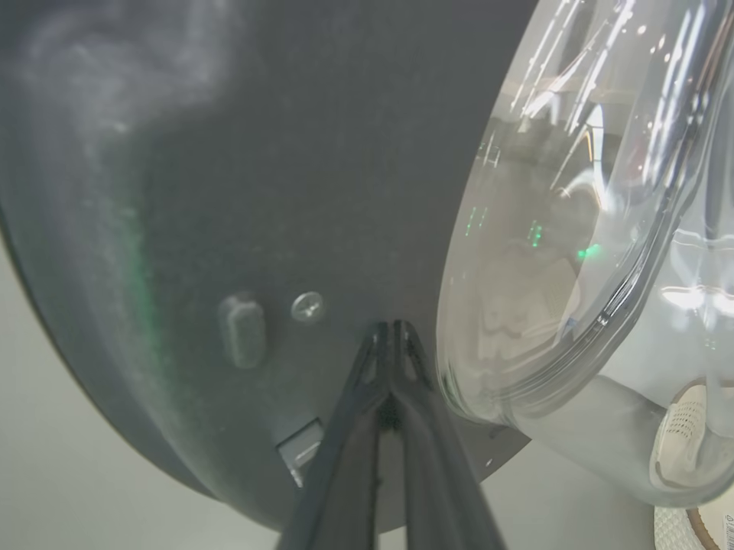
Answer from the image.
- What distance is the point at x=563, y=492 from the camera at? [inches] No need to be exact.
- 18 inches.
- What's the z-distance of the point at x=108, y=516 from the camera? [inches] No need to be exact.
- 19 inches.
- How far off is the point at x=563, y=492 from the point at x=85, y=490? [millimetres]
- 622 millimetres.
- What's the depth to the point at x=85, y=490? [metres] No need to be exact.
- 0.51 metres.
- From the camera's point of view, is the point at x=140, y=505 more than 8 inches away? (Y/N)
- Y.
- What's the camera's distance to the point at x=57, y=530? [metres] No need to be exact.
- 0.48 metres.
